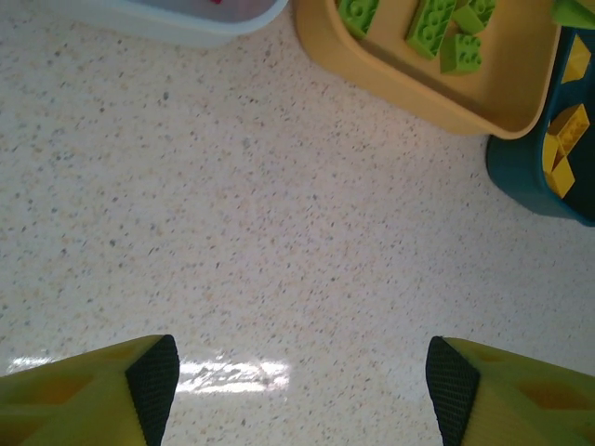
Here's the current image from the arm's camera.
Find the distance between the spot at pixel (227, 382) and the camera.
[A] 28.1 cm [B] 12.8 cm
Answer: [A]
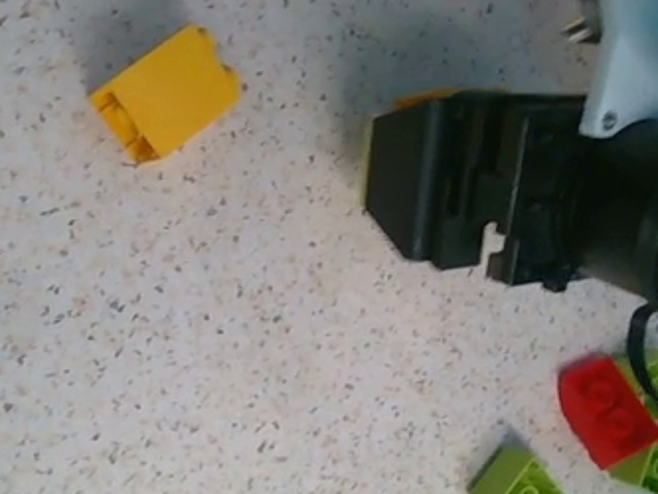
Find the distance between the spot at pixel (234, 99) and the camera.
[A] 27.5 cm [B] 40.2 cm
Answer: [A]
